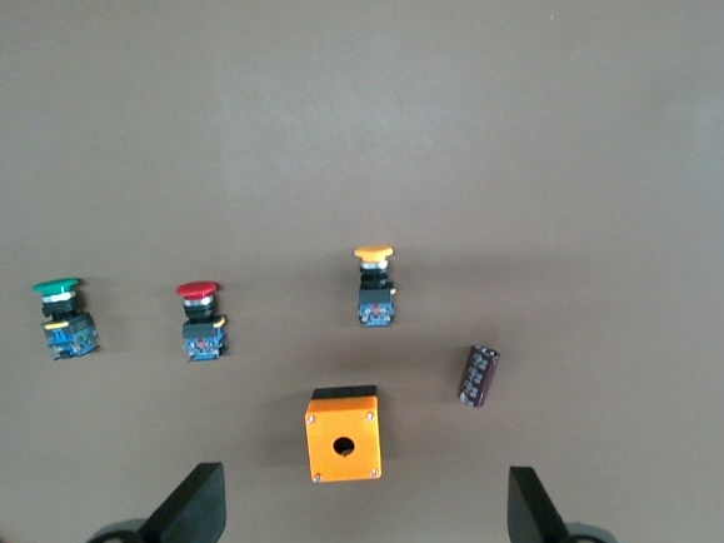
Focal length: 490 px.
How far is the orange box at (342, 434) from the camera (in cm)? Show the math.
Actual size ≈ 9.5 cm
Edges: (339, 388), (345, 479)
Size in pixels = √((345 - 339)² + (479 - 388)²) = 91 px
Distance = focal length · actual size / size in pixels = 490 · 9.5 / 91 = 51.2 cm
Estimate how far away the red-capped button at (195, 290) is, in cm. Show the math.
Actual size ≈ 3.7 cm
Edges: (176, 290), (214, 290)
Size in pixels = 214 - 176 = 38 px
Distance = focal length · actual size / size in pixels = 490 · 3.7 / 38 = 47.7 cm
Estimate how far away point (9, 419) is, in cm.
52.9
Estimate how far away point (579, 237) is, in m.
0.51
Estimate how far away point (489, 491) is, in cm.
58.0
